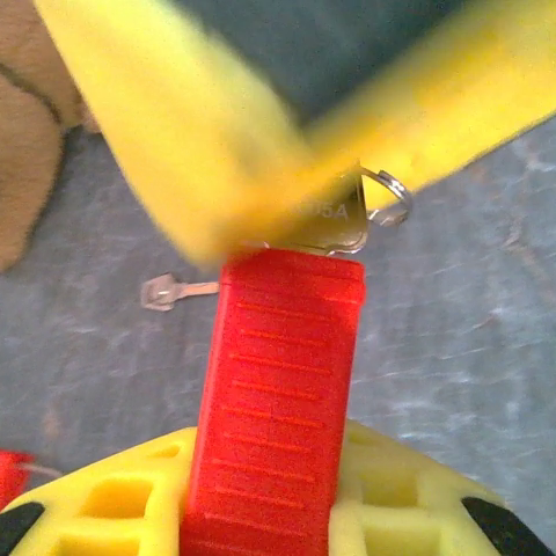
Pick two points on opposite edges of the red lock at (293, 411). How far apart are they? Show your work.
Real size ≈ 2.0 cm
Opposite edges: (202, 398), (345, 419)
Size in pixels = √((345 − 202)² + (419 − 398)²) = 145 px
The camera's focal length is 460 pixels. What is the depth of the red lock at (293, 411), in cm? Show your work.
Depth = focal length × real size / size in pixels = 460 × 2.0 / 145 = 6.3 cm
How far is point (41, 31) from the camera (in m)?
0.34
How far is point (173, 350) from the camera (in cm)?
26.7
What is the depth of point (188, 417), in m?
0.24
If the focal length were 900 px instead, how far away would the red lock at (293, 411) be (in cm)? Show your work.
Depth = focal length × real size / size in pixels = 900 × 2.0 / 145 = 12.4 cm
